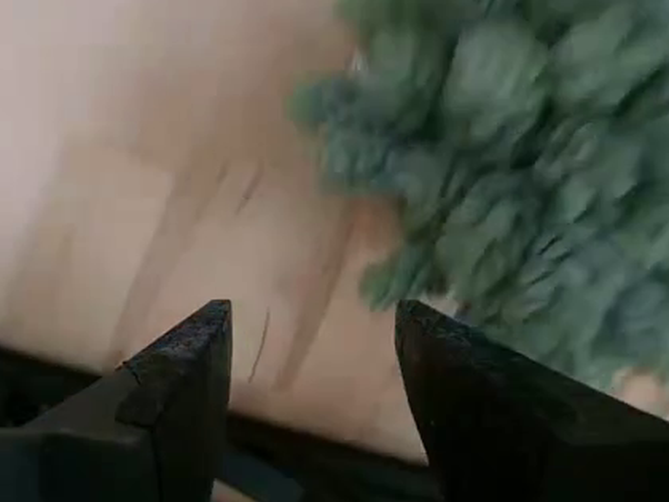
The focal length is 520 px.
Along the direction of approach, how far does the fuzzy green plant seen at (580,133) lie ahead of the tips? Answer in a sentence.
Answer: Along the gripper's pointing direction, the fuzzy green plant seen at (580,133) lies ahead of the fingertips by 0.058 metres.
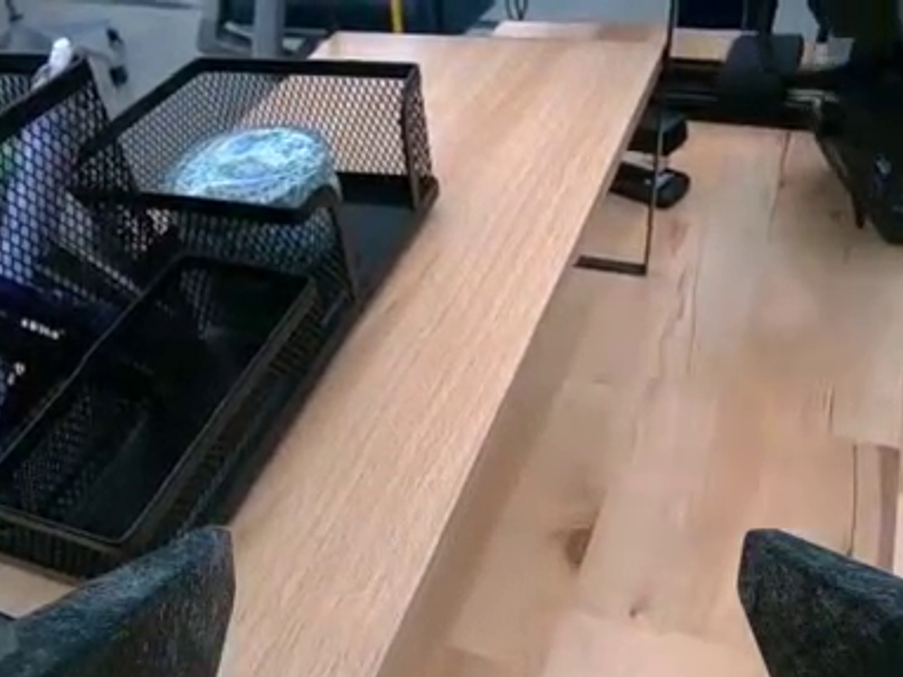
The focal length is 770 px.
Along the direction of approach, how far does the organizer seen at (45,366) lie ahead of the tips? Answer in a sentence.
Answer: Along the gripper's pointing direction, the organizer seen at (45,366) lies ahead of the fingertips by 0.116 metres.
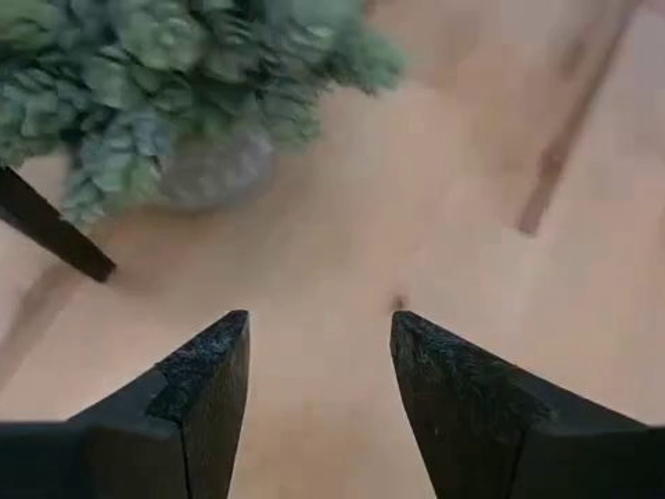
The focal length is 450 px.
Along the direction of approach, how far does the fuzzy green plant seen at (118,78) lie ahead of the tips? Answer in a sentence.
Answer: Along the gripper's pointing direction, the fuzzy green plant seen at (118,78) lies ahead of the fingertips by 0.017 metres.
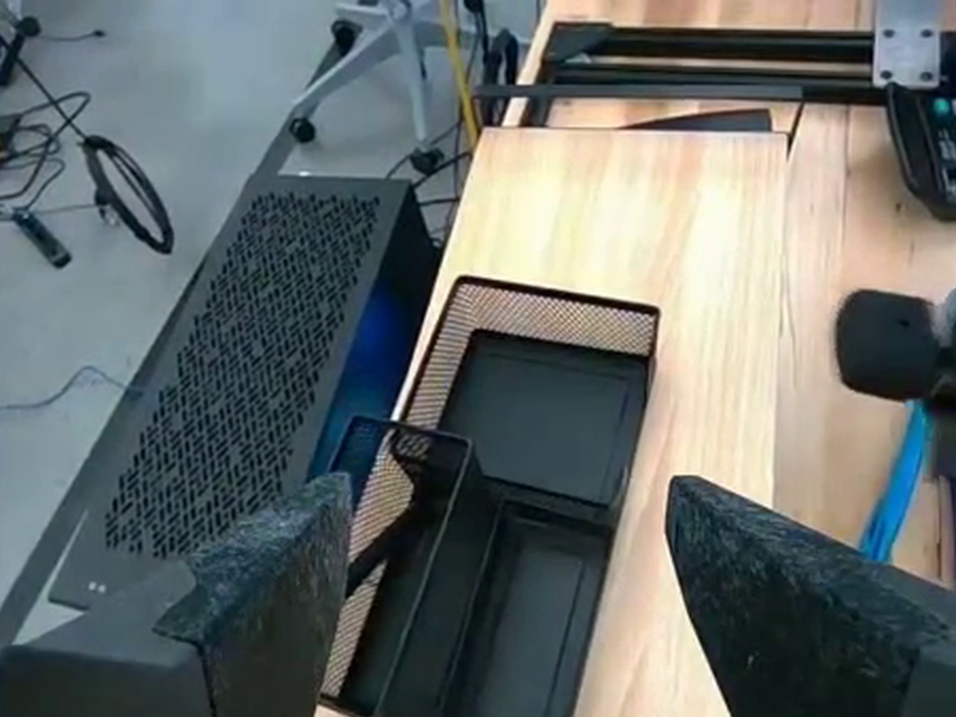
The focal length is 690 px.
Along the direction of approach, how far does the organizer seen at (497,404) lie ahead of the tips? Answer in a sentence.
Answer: Along the gripper's pointing direction, the organizer seen at (497,404) lies ahead of the fingertips by 0.250 metres.
